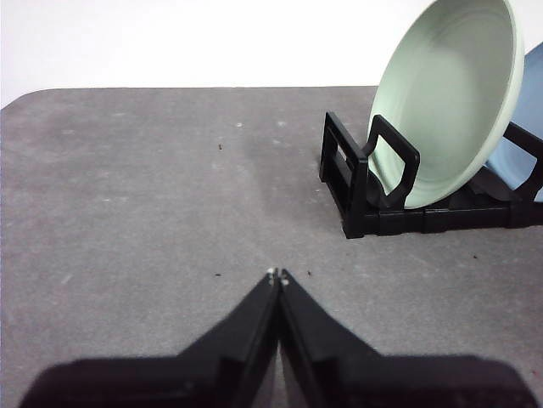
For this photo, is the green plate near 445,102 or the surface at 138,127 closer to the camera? The green plate near 445,102 is nearer.
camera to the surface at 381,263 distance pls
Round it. The depth is 0.31m.
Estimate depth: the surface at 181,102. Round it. 0.64m.
